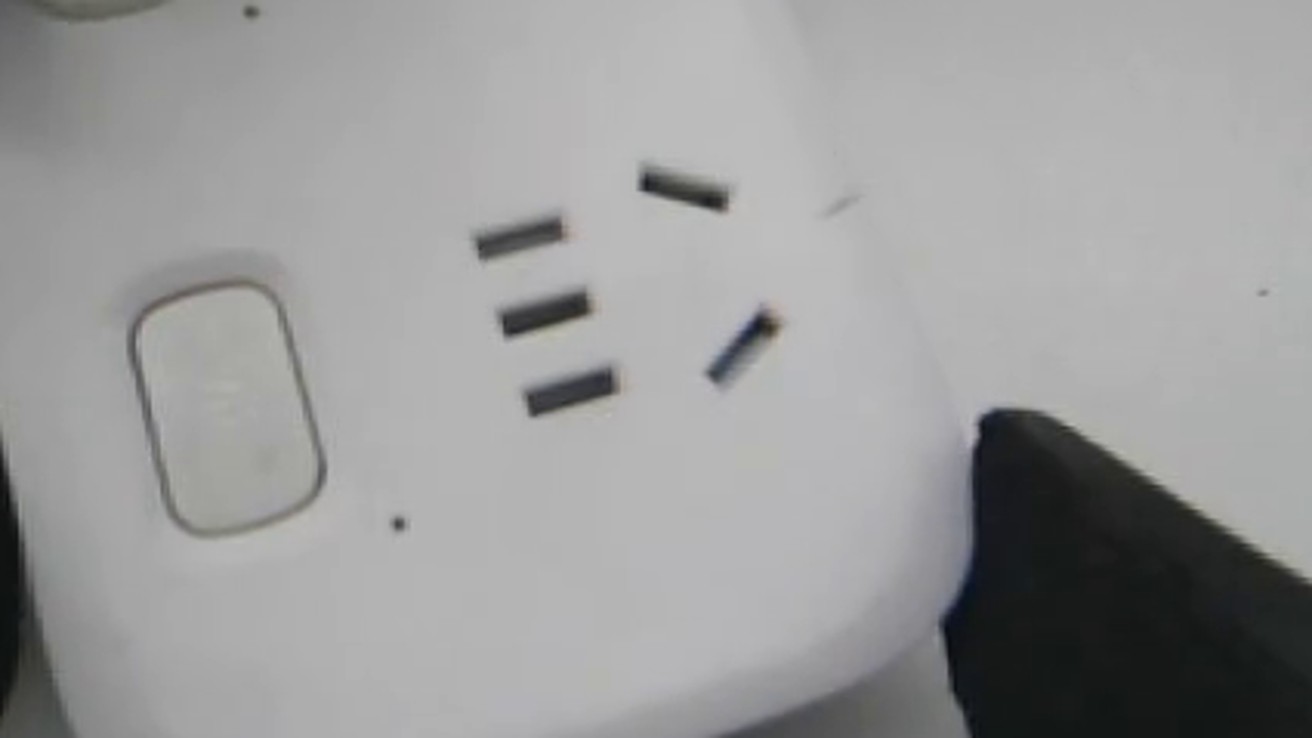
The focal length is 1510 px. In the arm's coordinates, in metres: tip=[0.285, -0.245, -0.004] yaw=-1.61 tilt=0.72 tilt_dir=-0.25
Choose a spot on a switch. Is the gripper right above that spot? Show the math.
Switch: pixel (217, 356)
Going straight down, the gripper lands at: (503, 583)
Error right in the image ≈ -0.023 m
Error up in the image ≈ 0.012 m
Image right, in the arm's axes = (cos(yaw), sin(yaw)) = (cos(-1.61), sin(-1.61)) = (-0.039, -0.999)
Image up, in the arm's axes = (-sin(yaw), cos(yaw)) = (0.999, -0.039)
Move = error right × image right + error up × image up = -0.023 × (-0.039, -0.999) + 0.012 × (0.999, -0.039) = (0.013, 0.023) m
Target = tip + move = (0.285, -0.245) + (0.013, 0.023) = (0.298, -0.222) m
Length of the move = √(0.013² + 0.023²) = 0.026 m
Lined up (within 0.02 m)? 0.026 ≥ 0.02, so no
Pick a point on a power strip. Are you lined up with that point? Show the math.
Power strip: pixel (483, 446)
Going straight down, the gripper lands at: (503, 583)
Error right in the image ≈ -0.005 m
Error up in the image ≈ 0.007 m
Image right, in the arm's axes = (cos(yaw), sin(yaw)) = (cos(-1.61), sin(-1.61)) = (-0.039, -0.999)
Image up, in the arm's axes = (-sin(yaw), cos(yaw)) = (0.999, -0.039)
Move = error right × image right + error up × image up = -0.005 × (-0.039, -0.999) + 0.007 × (0.999, -0.039) = (0.007, 0.005) m
Target = tip + move = (0.285, -0.245) + (0.007, 0.005) = (0.292, -0.240) m
Length of the move = √(0.007² + 0.005²) = 0.009 m
Lined up (within 0.02 m)? 0.009 < 0.02, so yes
